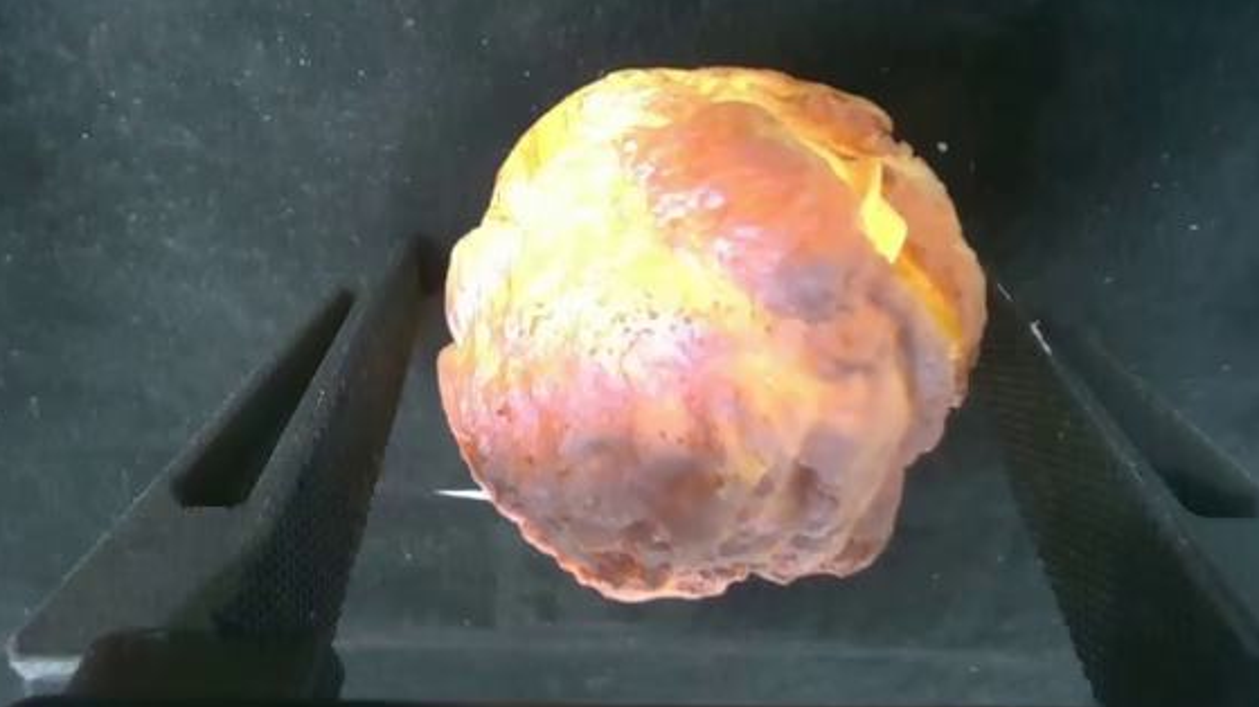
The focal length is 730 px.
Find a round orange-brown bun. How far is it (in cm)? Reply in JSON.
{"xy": [715, 278], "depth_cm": 7.6}
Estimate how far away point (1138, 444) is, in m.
0.09
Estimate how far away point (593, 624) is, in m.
0.19
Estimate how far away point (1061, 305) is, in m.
0.13
